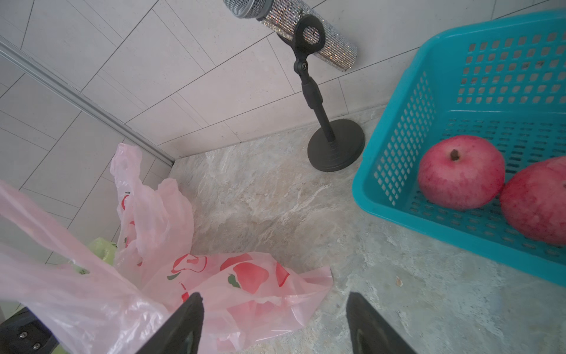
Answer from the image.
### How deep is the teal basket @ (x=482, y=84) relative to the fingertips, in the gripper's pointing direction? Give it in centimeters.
24.3

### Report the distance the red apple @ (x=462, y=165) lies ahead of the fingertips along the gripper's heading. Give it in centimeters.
14.2

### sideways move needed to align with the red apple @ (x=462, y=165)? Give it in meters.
0.204 to the right

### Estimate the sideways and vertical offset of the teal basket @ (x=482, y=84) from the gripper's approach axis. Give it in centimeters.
28.4 to the right, 8.1 up

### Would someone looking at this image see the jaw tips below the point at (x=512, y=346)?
no

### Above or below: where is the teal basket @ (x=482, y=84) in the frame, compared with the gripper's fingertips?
above

